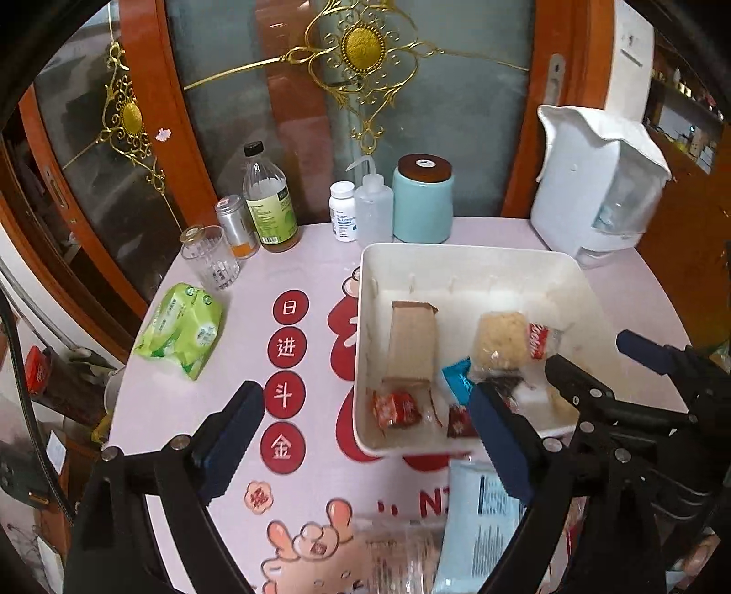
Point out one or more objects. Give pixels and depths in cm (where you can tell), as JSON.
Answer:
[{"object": "green tissue pack", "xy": [181, 331], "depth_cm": 34.2}, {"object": "clear glass", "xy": [209, 257]}, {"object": "pink counter", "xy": [292, 268], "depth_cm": 45.9}, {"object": "white water machine", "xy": [594, 182]}, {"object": "teal jar", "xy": [423, 199], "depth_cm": 40.0}]

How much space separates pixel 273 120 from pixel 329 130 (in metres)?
0.099

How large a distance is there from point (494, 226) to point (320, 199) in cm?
35.3

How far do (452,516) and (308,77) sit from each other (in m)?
0.598

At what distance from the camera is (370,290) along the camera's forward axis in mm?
366

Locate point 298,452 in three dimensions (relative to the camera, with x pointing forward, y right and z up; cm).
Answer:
(28.4, -7.4, -16.1)

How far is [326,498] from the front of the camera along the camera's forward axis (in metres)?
0.251

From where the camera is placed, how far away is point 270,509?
0.241 m

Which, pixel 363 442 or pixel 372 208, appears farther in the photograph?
pixel 372 208

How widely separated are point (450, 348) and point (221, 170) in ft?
1.642

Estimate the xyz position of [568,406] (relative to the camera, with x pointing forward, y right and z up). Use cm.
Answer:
(26.2, 25.0, -11.8)

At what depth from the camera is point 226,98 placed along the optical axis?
32.8 cm

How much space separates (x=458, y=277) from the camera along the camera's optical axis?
1.257 feet

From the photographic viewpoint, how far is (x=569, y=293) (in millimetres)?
338

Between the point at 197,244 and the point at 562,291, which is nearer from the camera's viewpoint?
the point at 562,291

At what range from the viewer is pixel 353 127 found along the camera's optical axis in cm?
40.8

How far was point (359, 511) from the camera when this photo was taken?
241mm

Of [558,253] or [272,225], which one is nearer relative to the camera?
[558,253]
